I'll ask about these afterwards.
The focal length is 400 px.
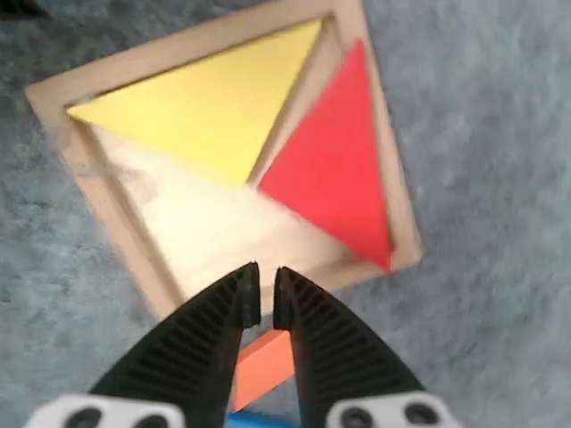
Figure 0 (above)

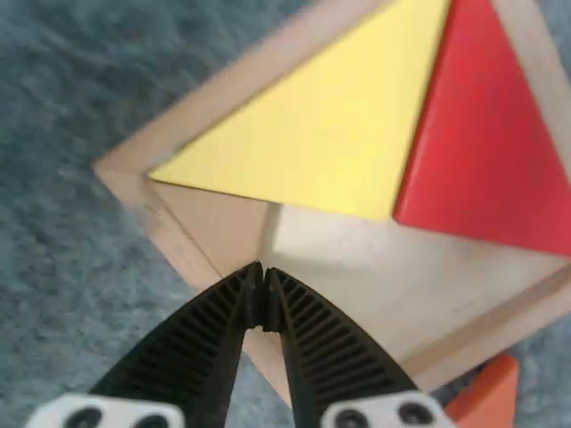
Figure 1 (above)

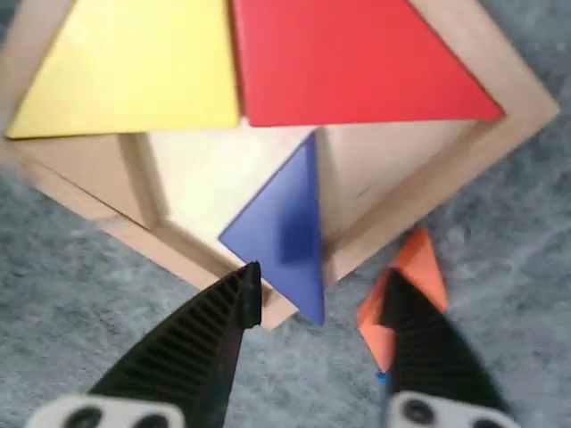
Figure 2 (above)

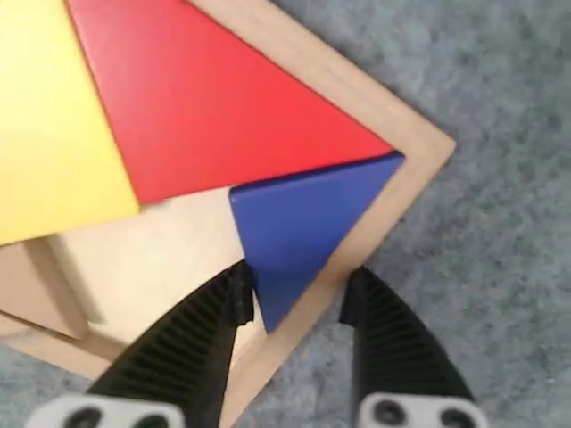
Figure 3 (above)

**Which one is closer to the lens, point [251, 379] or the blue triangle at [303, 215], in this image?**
The blue triangle at [303, 215]

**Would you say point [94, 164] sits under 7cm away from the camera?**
No

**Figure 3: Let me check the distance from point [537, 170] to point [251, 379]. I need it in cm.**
11.4cm

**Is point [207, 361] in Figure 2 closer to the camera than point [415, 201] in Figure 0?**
Yes

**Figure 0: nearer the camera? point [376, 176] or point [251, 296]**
Point [251, 296]

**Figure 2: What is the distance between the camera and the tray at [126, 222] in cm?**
13.4cm

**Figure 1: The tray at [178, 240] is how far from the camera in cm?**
12.1cm

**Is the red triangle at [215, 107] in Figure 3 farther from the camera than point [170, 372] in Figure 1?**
Yes

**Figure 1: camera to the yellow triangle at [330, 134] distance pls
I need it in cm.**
11.4cm

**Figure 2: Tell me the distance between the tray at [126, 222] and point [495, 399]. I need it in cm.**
11.5cm

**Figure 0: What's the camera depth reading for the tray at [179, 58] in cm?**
14.5cm

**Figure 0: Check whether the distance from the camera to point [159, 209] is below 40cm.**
Yes

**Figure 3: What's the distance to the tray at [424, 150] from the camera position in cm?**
11.2cm

